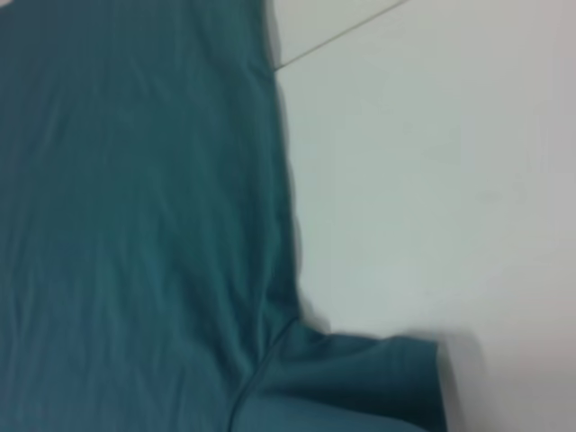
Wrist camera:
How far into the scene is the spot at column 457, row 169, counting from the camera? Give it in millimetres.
276 millimetres
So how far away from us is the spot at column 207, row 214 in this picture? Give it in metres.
0.353 metres
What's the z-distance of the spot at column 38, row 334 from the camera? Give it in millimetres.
404 millimetres
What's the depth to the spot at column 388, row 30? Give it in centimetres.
32.7 centimetres
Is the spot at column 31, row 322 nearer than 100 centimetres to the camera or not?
yes
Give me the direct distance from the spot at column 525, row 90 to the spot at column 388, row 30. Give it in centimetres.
9.4 centimetres
